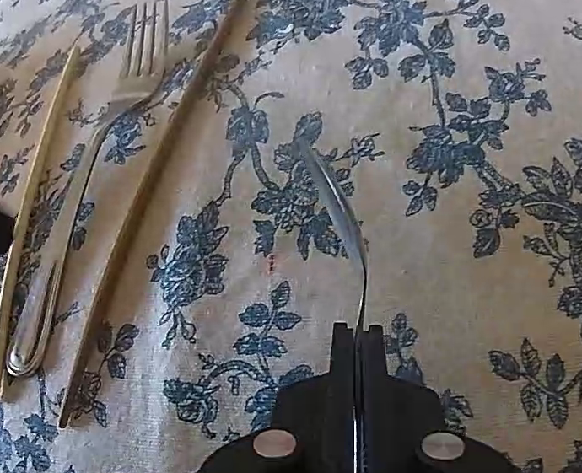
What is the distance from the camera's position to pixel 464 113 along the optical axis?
0.562 feet

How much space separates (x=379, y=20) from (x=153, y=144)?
4.32 inches

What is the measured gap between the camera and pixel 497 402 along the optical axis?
0.122 m

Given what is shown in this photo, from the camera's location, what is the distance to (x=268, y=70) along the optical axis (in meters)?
0.210

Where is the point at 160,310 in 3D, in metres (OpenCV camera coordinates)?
(-0.043, 0.024, 0.165)

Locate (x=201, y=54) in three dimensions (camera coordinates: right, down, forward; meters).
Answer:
(-0.043, -0.084, 0.230)

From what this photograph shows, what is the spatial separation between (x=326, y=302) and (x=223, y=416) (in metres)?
0.045

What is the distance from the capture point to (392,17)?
0.209 metres

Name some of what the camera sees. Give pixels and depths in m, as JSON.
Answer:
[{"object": "spoon", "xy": [339, 195], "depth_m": 0.168}]

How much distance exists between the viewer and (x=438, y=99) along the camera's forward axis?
7.00 inches

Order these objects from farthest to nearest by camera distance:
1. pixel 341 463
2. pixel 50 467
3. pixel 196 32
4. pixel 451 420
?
1. pixel 196 32
2. pixel 50 467
3. pixel 451 420
4. pixel 341 463

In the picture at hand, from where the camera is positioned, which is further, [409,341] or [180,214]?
[180,214]

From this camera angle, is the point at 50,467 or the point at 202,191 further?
the point at 202,191

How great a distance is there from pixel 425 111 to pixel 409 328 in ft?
0.264

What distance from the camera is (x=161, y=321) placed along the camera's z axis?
16.3cm

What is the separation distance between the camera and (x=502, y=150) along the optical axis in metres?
0.160

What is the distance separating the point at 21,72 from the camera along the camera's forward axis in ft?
0.925

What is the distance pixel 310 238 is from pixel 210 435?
0.068 meters
